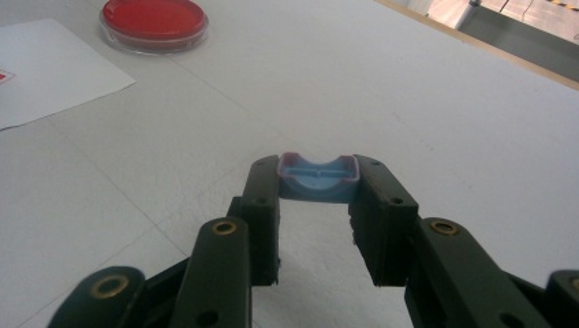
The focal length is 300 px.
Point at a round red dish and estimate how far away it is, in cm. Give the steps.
Location: (148, 25)
Edges: (103, 25), (206, 25)
Apparent span = 206 - 103 = 103 px
Actual span: about 7.4 cm
Distance from the camera = focal length * actual span / apparent span = 300 * 7.4 / 103 = 21.6 cm
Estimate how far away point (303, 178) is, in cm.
8.0
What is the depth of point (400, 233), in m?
0.069
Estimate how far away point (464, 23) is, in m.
1.427
